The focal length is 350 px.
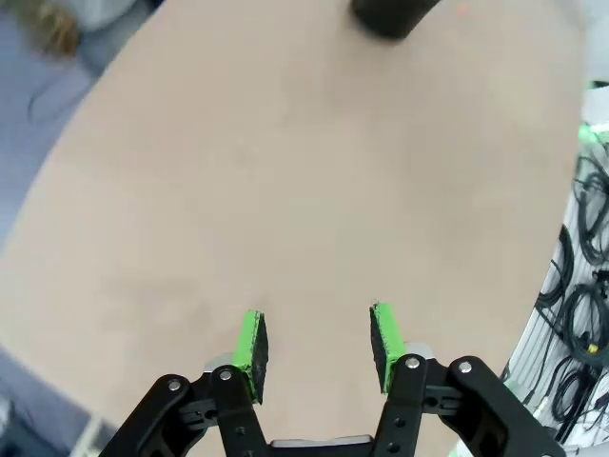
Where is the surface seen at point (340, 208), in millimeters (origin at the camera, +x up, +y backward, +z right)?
(24, -335, 35)

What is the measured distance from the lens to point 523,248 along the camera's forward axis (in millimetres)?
392

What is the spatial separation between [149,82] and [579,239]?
0.857 meters

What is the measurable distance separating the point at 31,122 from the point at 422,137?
4.543 ft

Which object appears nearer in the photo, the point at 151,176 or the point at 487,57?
the point at 151,176

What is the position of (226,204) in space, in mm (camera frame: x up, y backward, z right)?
(27, -311, -71)

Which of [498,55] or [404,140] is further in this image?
[498,55]

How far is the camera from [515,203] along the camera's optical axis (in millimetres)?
389

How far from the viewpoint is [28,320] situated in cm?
26.3

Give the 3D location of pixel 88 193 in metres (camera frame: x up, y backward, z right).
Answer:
(0.037, -0.280, -0.204)

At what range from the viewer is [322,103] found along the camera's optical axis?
332 mm

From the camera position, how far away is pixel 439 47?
1.208ft

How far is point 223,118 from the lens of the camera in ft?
1.017

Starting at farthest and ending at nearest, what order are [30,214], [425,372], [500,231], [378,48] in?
[500,231], [378,48], [30,214], [425,372]

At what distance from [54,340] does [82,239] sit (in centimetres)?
11.0

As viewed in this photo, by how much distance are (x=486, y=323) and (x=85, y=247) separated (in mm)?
454

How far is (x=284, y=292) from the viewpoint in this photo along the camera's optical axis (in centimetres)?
32.3

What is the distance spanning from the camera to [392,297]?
34.7 centimetres

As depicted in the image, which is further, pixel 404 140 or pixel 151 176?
pixel 404 140

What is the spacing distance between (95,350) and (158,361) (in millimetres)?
66

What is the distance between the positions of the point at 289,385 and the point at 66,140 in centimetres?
33.1

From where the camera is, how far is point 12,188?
3.232ft

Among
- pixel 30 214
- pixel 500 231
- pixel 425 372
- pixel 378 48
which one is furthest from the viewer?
pixel 500 231
